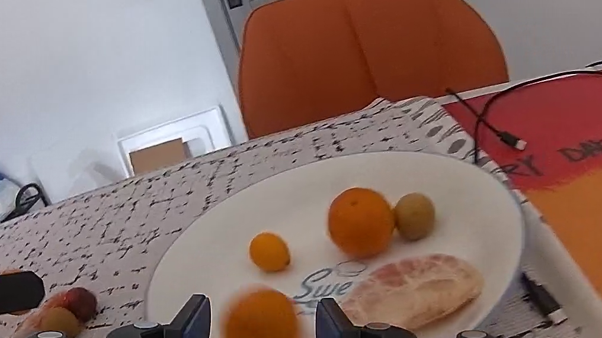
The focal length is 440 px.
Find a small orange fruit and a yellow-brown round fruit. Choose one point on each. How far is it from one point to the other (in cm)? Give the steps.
Small orange fruit: pixel (361, 222), depth ≈ 24.2 cm
Yellow-brown round fruit: pixel (414, 211), depth ≈ 24.6 cm
Offset across the image ≈ 3.3 cm
Depth offset = 24.6 - 24.2 = 0.4 cm
Total distance = √(offset across the image² + depth offset²) = √(3.3² + 0.4²) = 3.3 cm
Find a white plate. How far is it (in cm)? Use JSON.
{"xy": [480, 227], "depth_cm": 21.6}
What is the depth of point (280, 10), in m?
0.73
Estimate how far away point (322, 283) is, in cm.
25.1
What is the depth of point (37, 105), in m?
1.74
